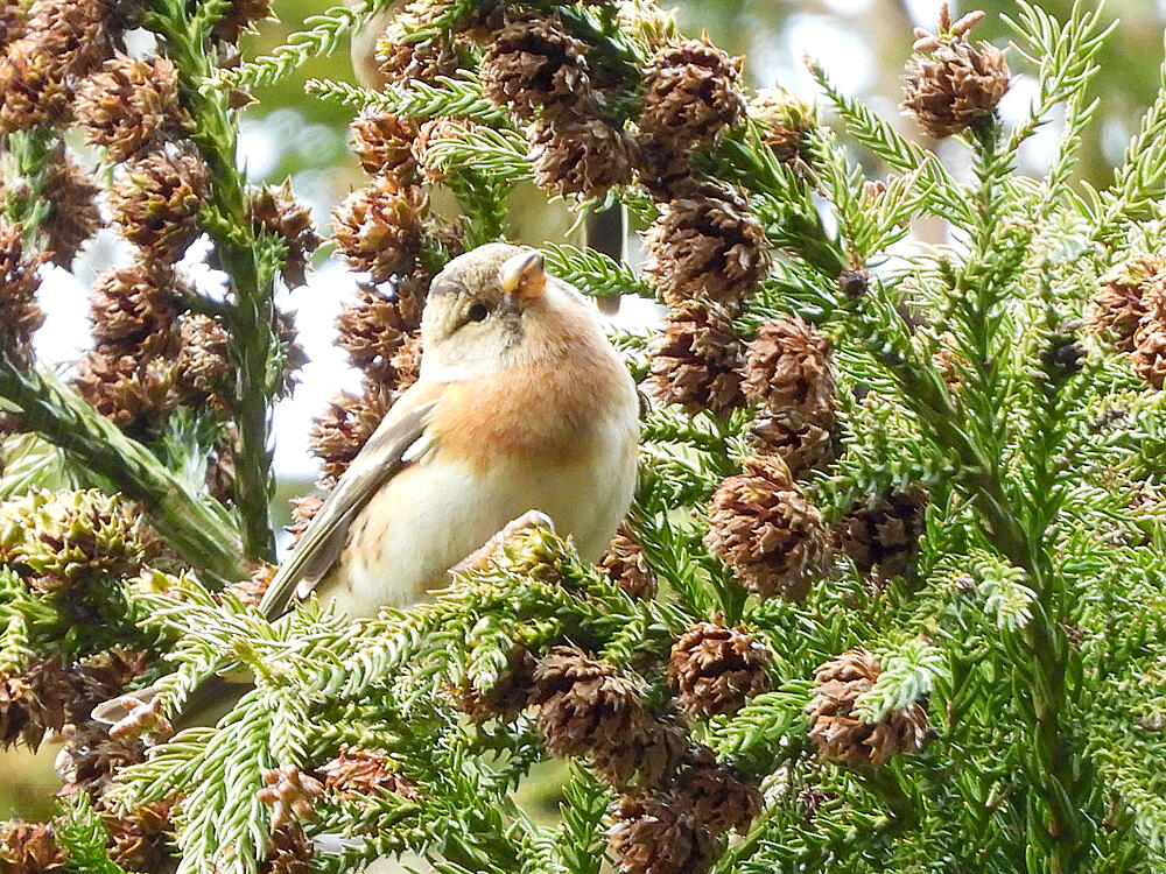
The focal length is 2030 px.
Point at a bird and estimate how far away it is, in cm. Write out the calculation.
Pixel: (466, 452)
Edge pixels: (107, 723), (597, 317)
Span in pixels = sqrt((597 - 107)^2 + (723 - 317)^2) = 636 px
Physical span: about 14.9 cm
Distance = focal length * physical span / span in pixels = 2030 * 14.9 / 636 = 47.6 cm
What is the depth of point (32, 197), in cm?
48.1
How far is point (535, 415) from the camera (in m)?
0.468
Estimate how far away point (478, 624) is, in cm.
35.4
